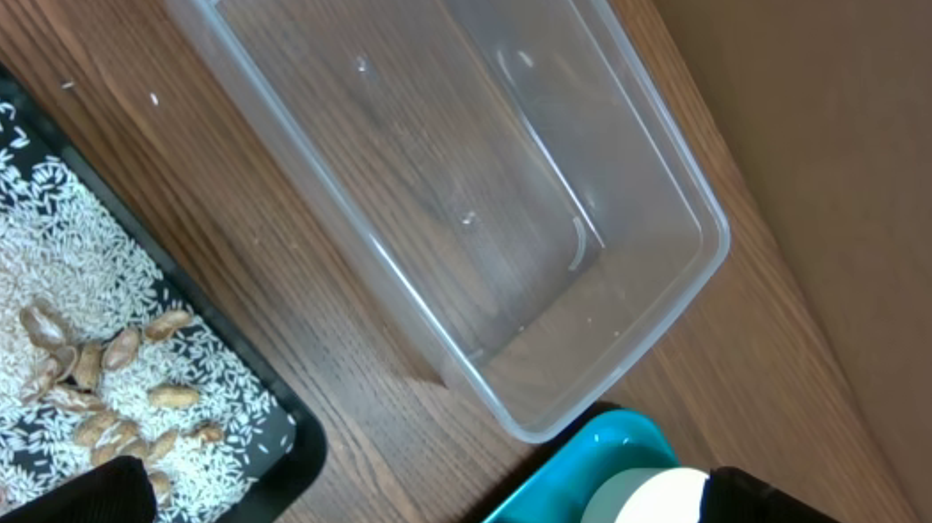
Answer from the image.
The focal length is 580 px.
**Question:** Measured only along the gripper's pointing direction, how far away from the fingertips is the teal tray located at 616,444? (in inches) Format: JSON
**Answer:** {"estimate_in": 10.2}

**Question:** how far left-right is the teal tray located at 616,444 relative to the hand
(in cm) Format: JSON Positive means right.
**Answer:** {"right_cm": 13.9}

